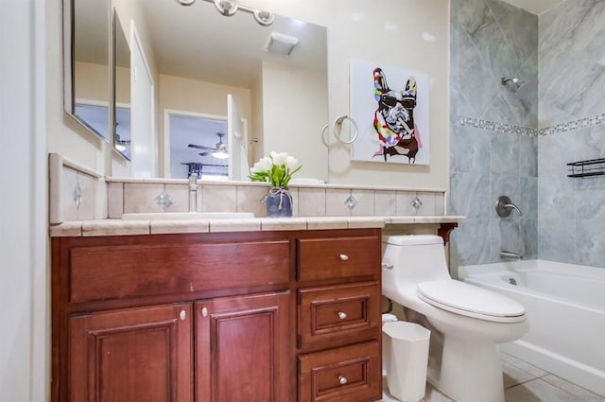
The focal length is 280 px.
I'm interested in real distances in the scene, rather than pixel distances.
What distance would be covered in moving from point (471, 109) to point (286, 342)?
2226 millimetres

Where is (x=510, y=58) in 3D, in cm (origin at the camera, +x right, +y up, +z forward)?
(179, 123, 242)

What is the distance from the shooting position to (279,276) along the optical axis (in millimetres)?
1030

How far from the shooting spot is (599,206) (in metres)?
2.14

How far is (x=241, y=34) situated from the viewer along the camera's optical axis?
1.63 m

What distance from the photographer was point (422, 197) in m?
2.06

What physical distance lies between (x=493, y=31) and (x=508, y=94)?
1.73 ft

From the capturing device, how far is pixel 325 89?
5.86 feet

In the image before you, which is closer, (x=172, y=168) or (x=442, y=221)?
(x=172, y=168)

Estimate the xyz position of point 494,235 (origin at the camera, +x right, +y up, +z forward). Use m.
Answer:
(1.59, -0.29, 2.33)

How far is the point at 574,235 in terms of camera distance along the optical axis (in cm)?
229

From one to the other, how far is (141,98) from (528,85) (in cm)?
288

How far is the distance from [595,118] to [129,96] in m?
3.19

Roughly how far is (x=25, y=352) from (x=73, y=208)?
430mm

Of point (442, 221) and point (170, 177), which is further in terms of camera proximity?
point (442, 221)

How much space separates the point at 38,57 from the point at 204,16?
1.08 meters

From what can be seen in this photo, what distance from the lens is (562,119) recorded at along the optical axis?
93.5 inches

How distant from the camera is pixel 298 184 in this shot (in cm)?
168

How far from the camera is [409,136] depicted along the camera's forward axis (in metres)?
2.01

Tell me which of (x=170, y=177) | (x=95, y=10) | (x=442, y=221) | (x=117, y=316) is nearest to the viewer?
(x=117, y=316)

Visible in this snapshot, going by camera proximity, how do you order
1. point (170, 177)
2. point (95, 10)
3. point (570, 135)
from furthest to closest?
point (570, 135) → point (170, 177) → point (95, 10)

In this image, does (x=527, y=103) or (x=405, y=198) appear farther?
(x=527, y=103)

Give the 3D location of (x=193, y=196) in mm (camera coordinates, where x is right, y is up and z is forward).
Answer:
(-523, 23, 1350)
